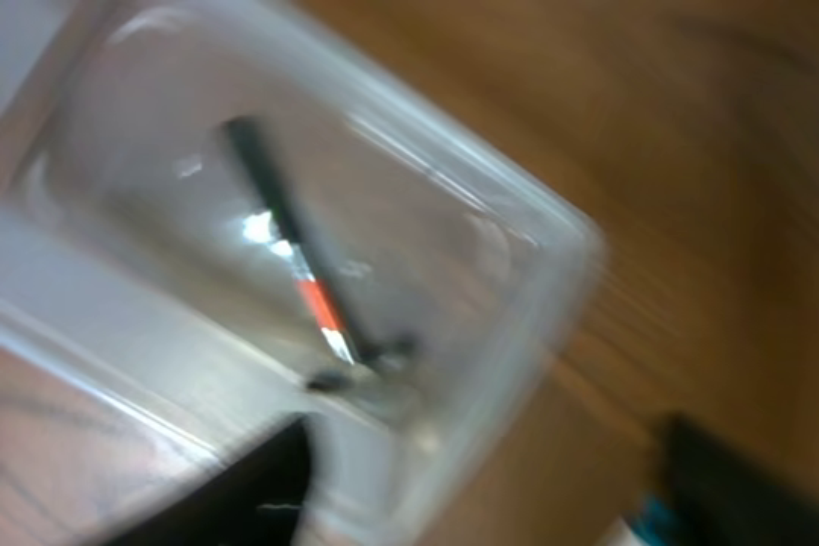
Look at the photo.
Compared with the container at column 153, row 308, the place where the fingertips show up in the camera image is lower.
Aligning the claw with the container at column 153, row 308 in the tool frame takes 20.7 cm to the left and 7.8 cm down.
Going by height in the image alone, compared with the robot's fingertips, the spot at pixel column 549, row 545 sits lower.
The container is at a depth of 30.6 cm.
